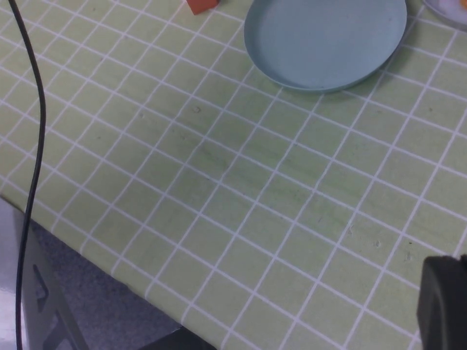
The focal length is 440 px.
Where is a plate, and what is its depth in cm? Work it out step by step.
Position in the image: (319, 42)
Endpoints: (245, 46), (397, 46)
Size in pixels = 397 - 245 = 152 px
Physical size: about 17.5 cm
Distance from the camera = focal length * physical size / size in pixels = 440 * 17.5 / 152 = 50.7 cm
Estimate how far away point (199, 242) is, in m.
0.457
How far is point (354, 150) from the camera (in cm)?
46.2
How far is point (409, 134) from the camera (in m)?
0.456
